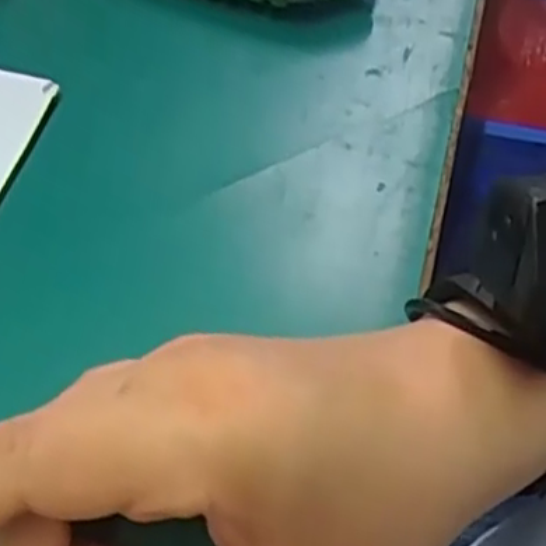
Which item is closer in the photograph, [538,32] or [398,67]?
[398,67]

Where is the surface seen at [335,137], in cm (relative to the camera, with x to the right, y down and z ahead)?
(2.4, -5.1, 32.6)

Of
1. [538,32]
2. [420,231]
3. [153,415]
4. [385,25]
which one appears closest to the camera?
[153,415]

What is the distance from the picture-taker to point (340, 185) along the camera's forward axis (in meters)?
0.312

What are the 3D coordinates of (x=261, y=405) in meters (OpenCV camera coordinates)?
(-0.002, 0.028, 0.183)

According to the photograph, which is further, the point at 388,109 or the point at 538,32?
the point at 538,32

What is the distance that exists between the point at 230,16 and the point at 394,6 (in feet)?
0.239

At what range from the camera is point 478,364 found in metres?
0.213

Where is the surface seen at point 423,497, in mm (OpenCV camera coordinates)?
(34, 51, 196)

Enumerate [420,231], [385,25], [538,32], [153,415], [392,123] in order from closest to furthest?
[153,415] → [420,231] → [392,123] → [385,25] → [538,32]

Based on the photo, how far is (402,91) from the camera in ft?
1.113

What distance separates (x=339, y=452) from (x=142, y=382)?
4.5 cm

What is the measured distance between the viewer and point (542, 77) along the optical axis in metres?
1.041

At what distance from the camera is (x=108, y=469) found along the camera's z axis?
173mm

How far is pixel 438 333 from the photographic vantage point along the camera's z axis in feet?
0.729

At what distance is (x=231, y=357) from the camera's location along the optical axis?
193 millimetres

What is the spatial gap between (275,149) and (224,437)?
163mm

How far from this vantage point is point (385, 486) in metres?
0.190

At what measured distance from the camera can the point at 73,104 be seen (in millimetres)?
347

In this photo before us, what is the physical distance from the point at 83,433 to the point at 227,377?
32 mm

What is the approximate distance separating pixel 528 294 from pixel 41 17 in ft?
0.840

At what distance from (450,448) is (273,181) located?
144mm

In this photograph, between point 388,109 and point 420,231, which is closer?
point 420,231
